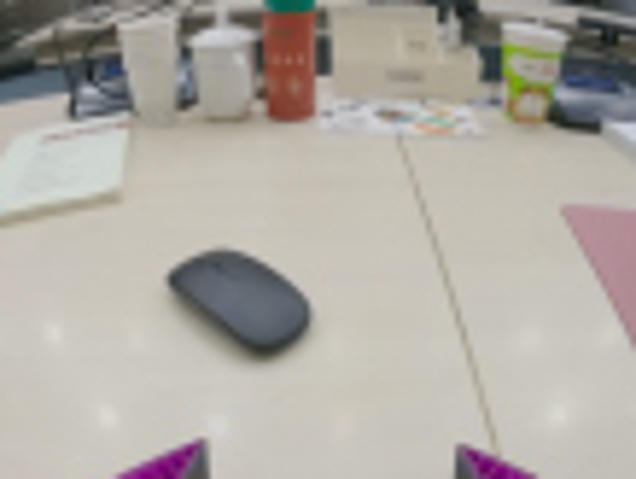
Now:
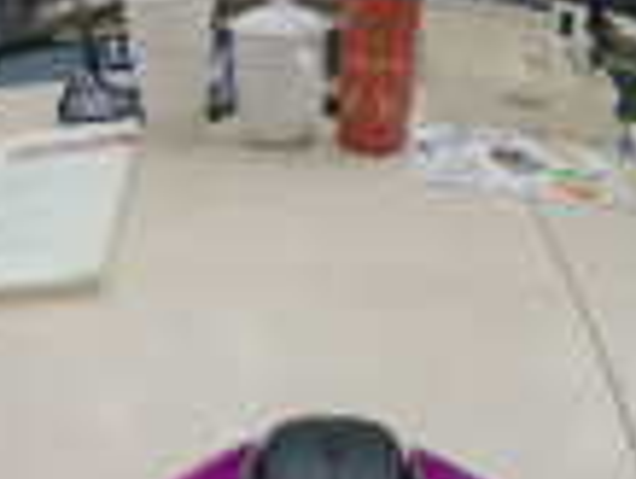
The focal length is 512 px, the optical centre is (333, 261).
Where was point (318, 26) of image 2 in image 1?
[247, 39]
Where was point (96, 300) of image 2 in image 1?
[117, 204]
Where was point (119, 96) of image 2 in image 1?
[113, 98]
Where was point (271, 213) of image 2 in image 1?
[221, 156]
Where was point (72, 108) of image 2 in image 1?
[80, 108]
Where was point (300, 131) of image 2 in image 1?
[240, 109]
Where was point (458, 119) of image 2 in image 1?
[355, 94]
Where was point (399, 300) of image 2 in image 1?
[295, 189]
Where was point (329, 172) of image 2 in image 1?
[260, 132]
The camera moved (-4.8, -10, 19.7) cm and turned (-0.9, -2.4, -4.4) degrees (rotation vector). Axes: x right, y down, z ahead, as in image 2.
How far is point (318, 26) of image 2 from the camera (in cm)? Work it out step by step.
Match in image 1: (247, 39)
Lens distortion: too large to triangulate
Estimated depth ≈ 38.8 cm
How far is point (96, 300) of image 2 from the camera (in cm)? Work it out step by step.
Match in image 1: (117, 204)
Lens distortion: too large to triangulate
Estimated depth ≈ 27.6 cm
